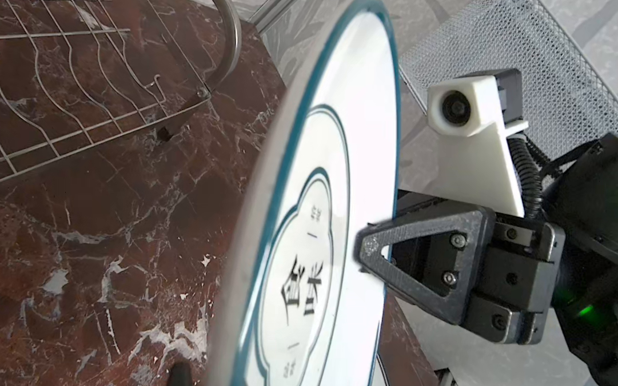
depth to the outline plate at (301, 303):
14.8 cm
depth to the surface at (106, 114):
35.9 cm
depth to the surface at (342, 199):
18.4 cm
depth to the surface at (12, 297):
22.6 cm
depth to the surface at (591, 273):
30.0 cm
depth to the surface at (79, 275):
27.2 cm
